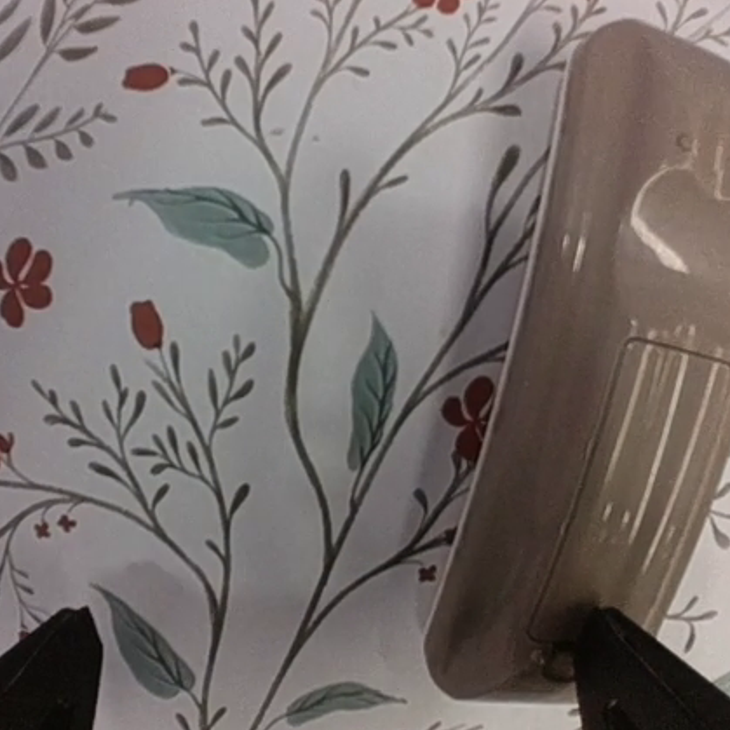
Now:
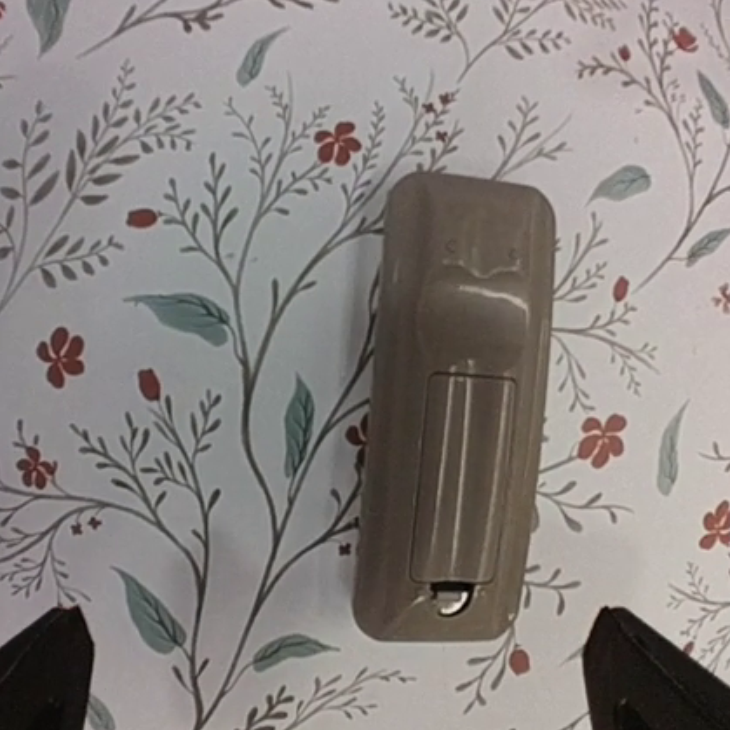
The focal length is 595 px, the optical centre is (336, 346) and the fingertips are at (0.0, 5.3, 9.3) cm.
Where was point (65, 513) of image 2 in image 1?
[26, 507]
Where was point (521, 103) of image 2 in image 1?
out of view
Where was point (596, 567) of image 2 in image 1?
out of view
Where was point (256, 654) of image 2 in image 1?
[292, 704]
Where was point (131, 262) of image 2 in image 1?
[126, 140]
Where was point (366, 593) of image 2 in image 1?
[455, 640]
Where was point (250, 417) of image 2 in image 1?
[298, 378]
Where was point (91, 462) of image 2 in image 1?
[61, 437]
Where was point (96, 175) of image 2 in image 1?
[83, 19]
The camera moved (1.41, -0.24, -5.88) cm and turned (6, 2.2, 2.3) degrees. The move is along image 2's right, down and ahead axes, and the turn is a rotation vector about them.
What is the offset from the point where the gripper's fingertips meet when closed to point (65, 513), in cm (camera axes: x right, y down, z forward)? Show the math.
In image 1: (26, 507)
Lens distortion: noticeable, but triangulation still works here
Without the rotation = (26, 507) rotated by (-6, -2.2, -2.3) degrees = (-7, 594)
Parallax in y = 594 - 513 = 81 px
Pixels from centre = 594 - 346 = 248 px
Depth = (focal length * move down - pixels from centre * move ahead) / parallax = (595 * (-0.24) - 248 * (-5.88)) / 81 = (-142.8 - (-1458.24)) / 81 = 1315.44 / 81 = 16.2 cm
Right of the camera ≈ -8.1 cm
Down from the camera ≈ 5.1 cm
From the fingertips = (right, down, depth) - fingertips = (-8.1, 5.1, 16.2) - (0.0, 5.3, 9.3) = (-8.1, -0.2, 6.9) cm
Is that point where the fingertips would close? no
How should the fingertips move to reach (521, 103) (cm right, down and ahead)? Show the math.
In image 1: out of view, so can't triangulate
Estimated depth ≈ 17.5 cm
Right of the camera ≈ 6.0 cm
Down from the camera ≈ -7.8 cm
From the fingertips = (right, down, depth) - fingertips = (6.0, -7.8, 17.5) - (0.0, 5.3, 9.3) = (6.0, -13.1, 8.2) cm
Is that point where the fingertips would close? no
